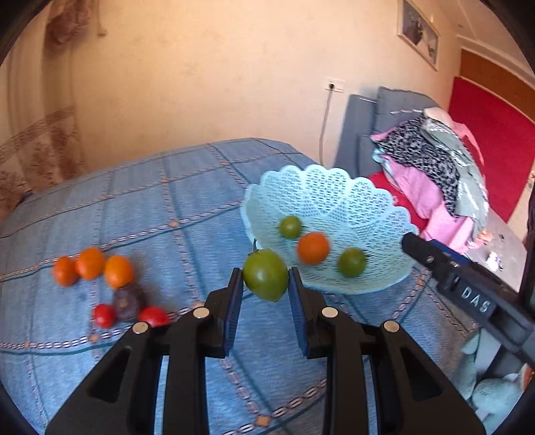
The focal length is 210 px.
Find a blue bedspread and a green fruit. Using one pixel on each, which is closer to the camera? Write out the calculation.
Blue bedspread: at (168, 210), depth ≈ 28.2 cm
Green fruit: at (264, 269), depth ≈ 11.0 cm
Depths: 11.0 < 28.2
Closer to the camera: green fruit
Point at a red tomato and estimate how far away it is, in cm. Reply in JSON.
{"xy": [154, 316], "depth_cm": 14.9}
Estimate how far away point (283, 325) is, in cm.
17.8
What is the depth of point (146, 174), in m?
0.36
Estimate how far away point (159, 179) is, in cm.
34.8
